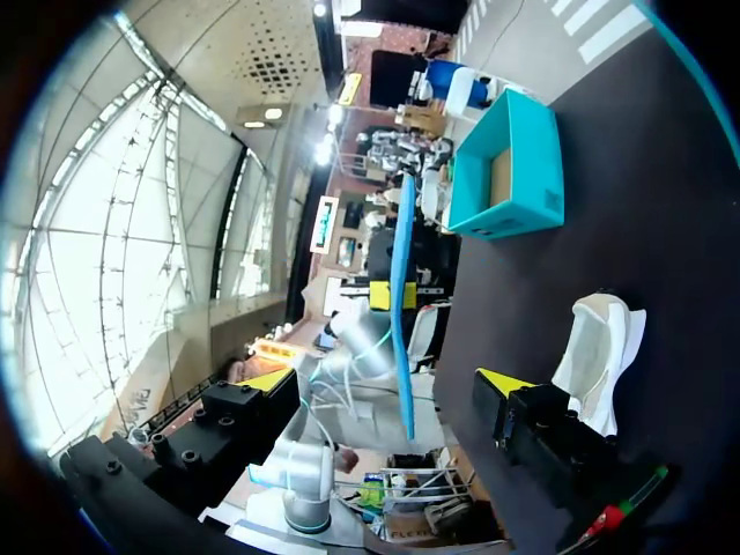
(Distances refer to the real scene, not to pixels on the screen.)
spatial distance the spot at pixel (350, 251) to the spot at pixel (382, 252): 6.61 m.
spatial distance the spot at pixel (197, 275) to the spot at pixel (428, 189): 5.18 m.
spatial distance the spot at pixel (513, 433) to the spot at pixel (296, 331): 7.14 m.
the spot at pixel (428, 189) range from camera: 1.97 m.
the spot at pixel (294, 215) z distance from camera: 6.74 m.
the spot at pixel (350, 251) z distance from camera: 6.81 m.
the spot at pixel (513, 433) camera depth: 0.07 m.
the spot at pixel (382, 252)/the spot at pixel (296, 331) farther from lens: The spot at pixel (296, 331).
